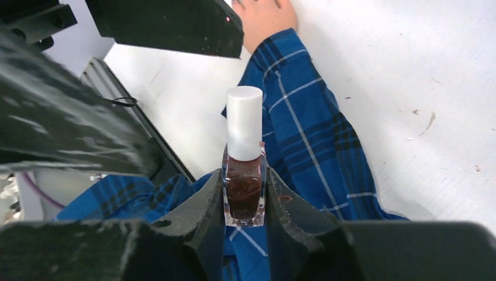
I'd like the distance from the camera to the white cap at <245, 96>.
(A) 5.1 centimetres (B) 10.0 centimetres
B
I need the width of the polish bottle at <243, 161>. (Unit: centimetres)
1.9 centimetres
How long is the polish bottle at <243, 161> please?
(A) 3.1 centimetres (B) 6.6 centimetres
B
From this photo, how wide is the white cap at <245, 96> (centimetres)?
1.5 centimetres
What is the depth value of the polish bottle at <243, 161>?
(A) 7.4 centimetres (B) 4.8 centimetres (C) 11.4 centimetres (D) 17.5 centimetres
C
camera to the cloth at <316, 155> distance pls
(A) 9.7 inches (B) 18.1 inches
A
